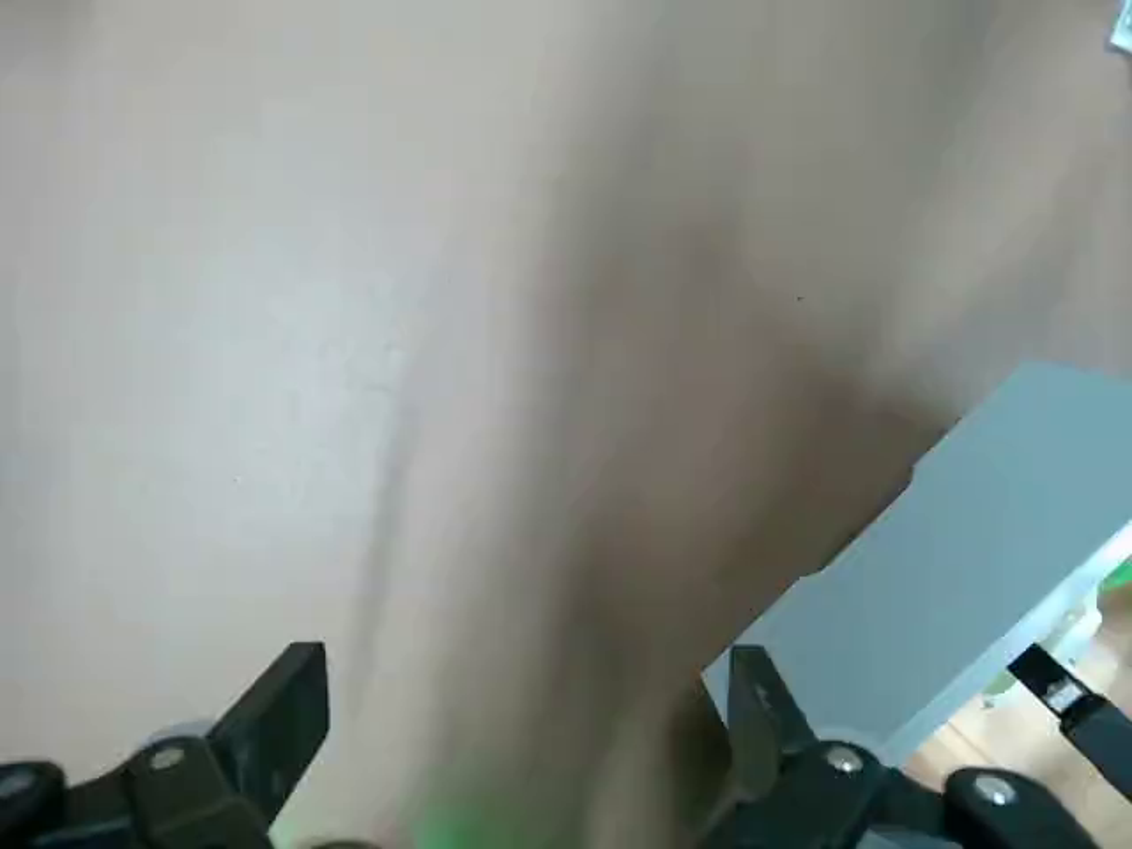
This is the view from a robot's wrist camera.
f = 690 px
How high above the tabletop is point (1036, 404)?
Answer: 20.2cm
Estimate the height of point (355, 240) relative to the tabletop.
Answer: 0.0cm
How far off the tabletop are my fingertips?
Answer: 44.4cm
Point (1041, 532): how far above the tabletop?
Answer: 27.5cm
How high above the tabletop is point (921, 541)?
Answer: 21.7cm
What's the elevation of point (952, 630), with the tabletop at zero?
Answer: 28.0cm
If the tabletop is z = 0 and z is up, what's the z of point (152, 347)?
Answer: 0.0cm
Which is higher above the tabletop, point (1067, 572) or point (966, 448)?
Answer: Point (1067, 572)
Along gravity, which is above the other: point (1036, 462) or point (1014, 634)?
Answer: Point (1014, 634)
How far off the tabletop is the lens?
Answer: 58.0cm
